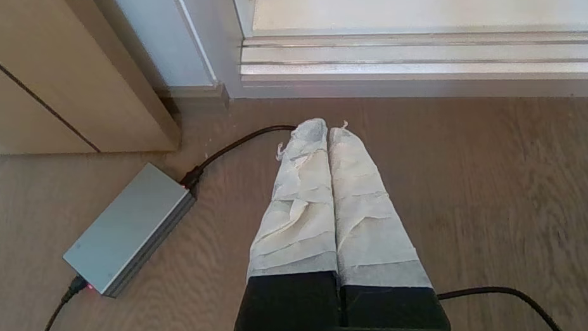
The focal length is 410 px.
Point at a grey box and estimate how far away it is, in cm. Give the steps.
Pixel: (108, 255)
Edges: (86, 279), (175, 181)
Size in pixels = sqrt((175 - 86)^2 + (279 - 181)^2) = 132 px
True size ≈ 20.4 cm
Distance = focal length * true size / size in pixels = 410 * 20.4 / 132 = 63.4 cm
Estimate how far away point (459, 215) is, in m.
0.707
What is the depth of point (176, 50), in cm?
68.1
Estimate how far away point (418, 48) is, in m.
0.777
